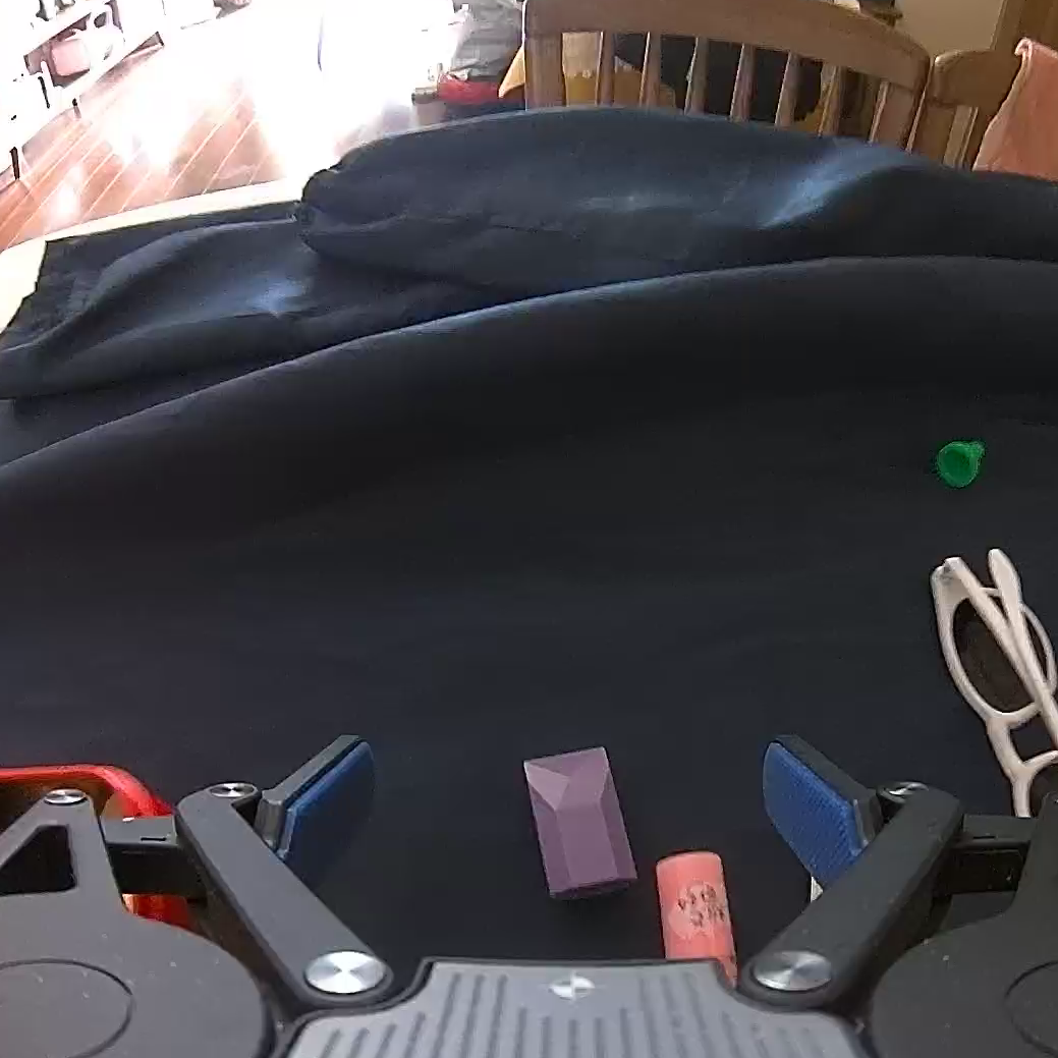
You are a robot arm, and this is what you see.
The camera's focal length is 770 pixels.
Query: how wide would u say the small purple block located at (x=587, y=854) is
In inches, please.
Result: Around 0.8 inches.
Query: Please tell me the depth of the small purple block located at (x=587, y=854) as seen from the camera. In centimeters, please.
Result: Around 17.6 centimeters.
